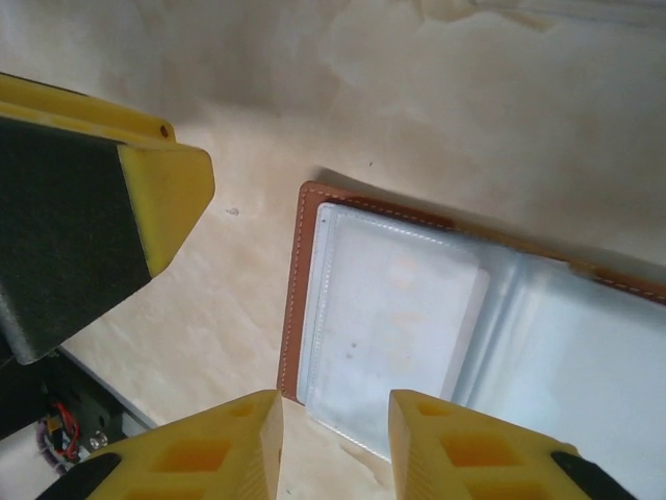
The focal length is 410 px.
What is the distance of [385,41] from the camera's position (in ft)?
0.431

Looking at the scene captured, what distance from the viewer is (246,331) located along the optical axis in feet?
0.676

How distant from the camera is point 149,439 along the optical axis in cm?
6.8

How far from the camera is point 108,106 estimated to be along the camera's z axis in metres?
0.147

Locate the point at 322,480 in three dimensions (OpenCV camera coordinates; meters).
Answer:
(-0.006, 0.116, 0.208)

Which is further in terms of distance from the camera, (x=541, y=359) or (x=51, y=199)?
(x=541, y=359)

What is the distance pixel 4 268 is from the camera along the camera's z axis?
0.281 feet

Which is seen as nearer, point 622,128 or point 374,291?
point 622,128

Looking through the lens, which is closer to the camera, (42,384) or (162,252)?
(162,252)

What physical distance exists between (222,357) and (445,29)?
0.185 meters

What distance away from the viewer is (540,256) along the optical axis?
124 millimetres

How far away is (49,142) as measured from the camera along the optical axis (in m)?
0.083

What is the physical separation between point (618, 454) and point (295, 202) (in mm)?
137

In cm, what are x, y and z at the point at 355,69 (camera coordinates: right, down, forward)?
(0.8, -6.3, 13.9)

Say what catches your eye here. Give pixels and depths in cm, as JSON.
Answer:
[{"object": "card holder", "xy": [416, 302], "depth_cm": 14.1}]

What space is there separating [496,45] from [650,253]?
0.072 metres

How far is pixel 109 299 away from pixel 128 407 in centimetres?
23.7

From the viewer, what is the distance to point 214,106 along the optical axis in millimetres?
175
